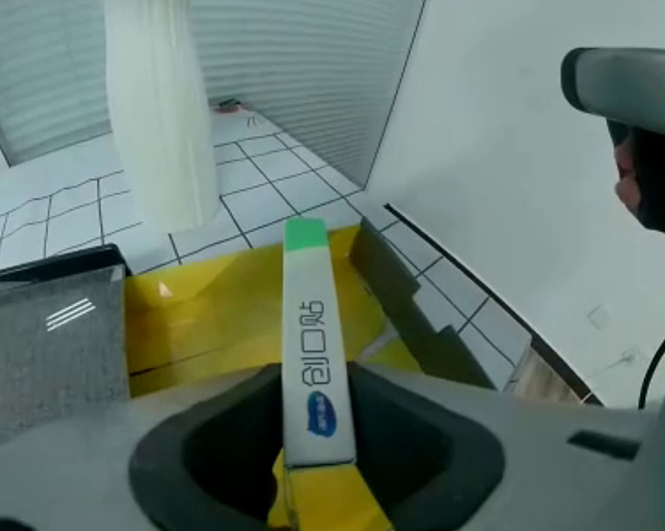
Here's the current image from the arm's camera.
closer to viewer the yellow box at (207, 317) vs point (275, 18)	the yellow box at (207, 317)
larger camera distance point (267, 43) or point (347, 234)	point (267, 43)
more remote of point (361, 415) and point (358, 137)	point (358, 137)
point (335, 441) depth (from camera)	7.9 cm
